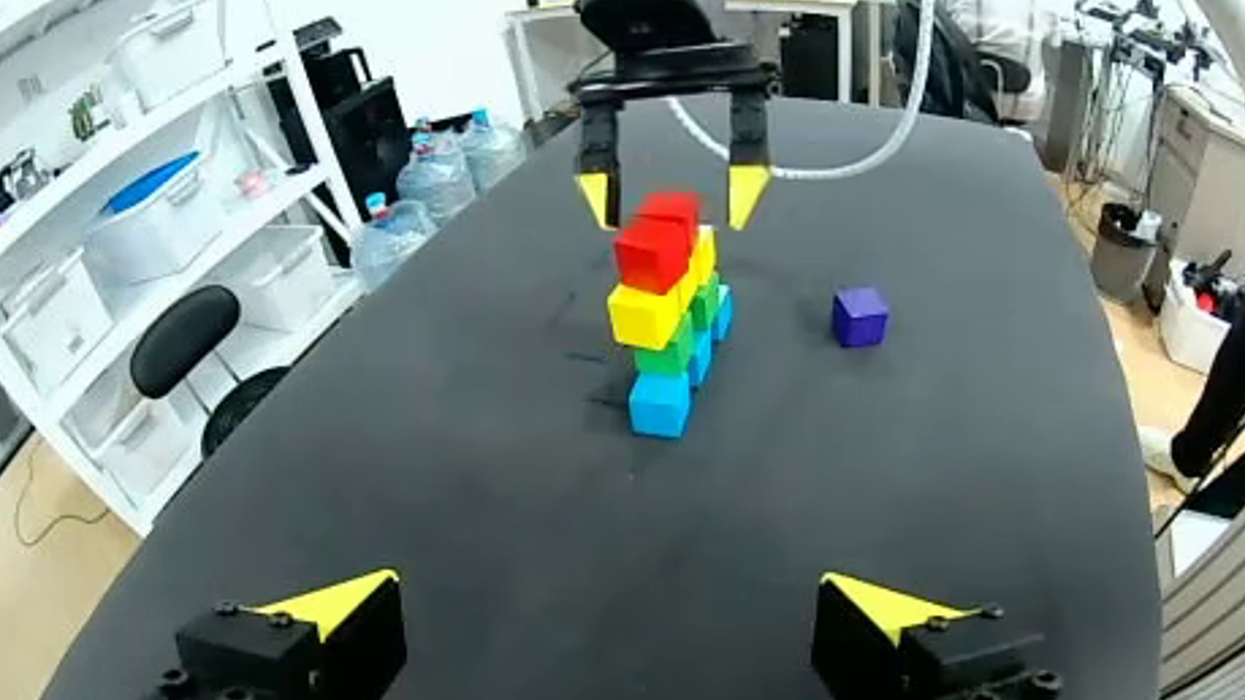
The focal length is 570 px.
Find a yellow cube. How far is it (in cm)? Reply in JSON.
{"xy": [644, 318], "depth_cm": 31.5}
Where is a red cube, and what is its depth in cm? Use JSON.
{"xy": [649, 250], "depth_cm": 30.1}
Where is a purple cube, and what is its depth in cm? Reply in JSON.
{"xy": [861, 307], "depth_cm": 37.2}
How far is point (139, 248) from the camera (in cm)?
110.9
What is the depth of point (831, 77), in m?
2.20
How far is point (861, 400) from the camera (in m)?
0.35
